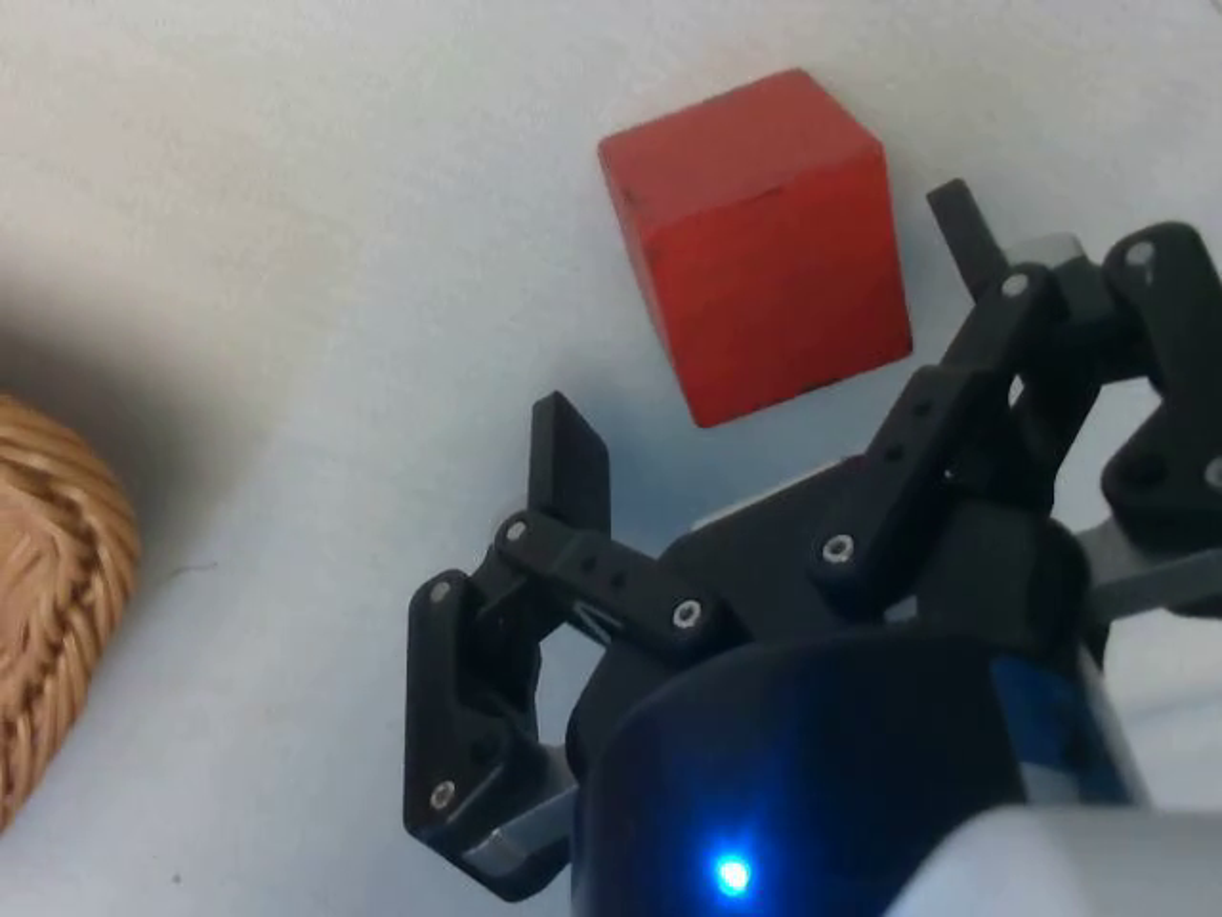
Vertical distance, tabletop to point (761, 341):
5 centimeters
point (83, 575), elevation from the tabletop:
6 centimeters
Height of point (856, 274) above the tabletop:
5 centimeters
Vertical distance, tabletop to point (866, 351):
5 centimeters
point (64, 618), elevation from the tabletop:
6 centimeters
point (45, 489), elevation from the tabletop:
6 centimeters
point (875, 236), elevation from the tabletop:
5 centimeters
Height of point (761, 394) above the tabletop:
5 centimeters
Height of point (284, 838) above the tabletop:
0 centimeters
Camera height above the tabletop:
25 centimeters
